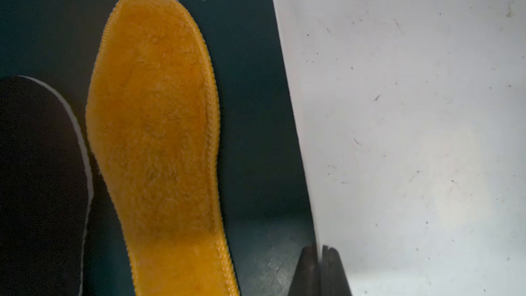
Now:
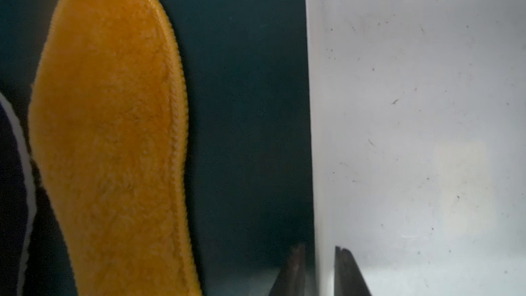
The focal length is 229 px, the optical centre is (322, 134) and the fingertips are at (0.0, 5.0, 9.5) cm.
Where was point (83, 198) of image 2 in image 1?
[134, 183]
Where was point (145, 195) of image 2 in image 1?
[186, 181]
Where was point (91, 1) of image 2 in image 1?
[139, 21]
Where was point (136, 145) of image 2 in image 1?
[178, 141]
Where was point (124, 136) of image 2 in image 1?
[168, 133]
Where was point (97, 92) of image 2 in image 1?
[144, 96]
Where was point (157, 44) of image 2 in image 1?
[195, 57]
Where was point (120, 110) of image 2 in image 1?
[164, 111]
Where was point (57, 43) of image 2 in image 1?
[110, 54]
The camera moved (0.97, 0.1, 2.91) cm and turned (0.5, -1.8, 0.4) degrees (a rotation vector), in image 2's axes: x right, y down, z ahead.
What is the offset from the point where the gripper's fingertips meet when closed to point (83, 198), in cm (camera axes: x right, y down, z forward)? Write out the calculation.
Match in image 1: (134, 183)
Lens distortion: small
Corrected for the turn = (134, 183) rotated by (-0.5, 1.8, -0.4) degrees = (146, 185)
Shift in x = 146 − 83 = 63 px
Pixels from centre = 146 − 322 = -176 px
Depth = (focal length × move right − pixels from centre × move ahead) / shift = (229 × 0.97 − (-176) × 2.91) / 63 = (222.13 − (-512.16)) / 63 = 734.29 / 63 = 11.7 cm
Right of the camera ≈ -12.3 cm
Down from the camera ≈ 3.1 cm
Offset = (right, down, depth) − fingertips = (-12.3, 3.1, 11.7) − (0.0, 5.0, 9.5) = (-12.3, -1.9, 2.2) cm
Between the fingers? no
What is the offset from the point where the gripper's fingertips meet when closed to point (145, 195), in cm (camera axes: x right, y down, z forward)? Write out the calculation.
Match in image 1: (186, 181)
Lens distortion: small
Corrected for the turn = (186, 181) rotated by (-0.5, 1.8, -0.4) degrees = (196, 183)
Shift in x = 196 − 145 = 51 px
Pixels from centre = 196 − 322 = -126 px
Depth = (focal length × move right − pixels from centre × move ahead) / shift = (229 × 0.97 − (-126) × 2.91) / 51 = (222.13 − (-366.66)) / 51 = 588.79 / 51 = 11.5 cm
Right of the camera ≈ -8.9 cm
Down from the camera ≈ 2.9 cm
Offset = (right, down, depth) − fingertips = (-8.9, 2.9, 11.5) − (0.0, 5.0, 9.5) = (-8.9, -2.1, 2.0) cm
Between the fingers? no
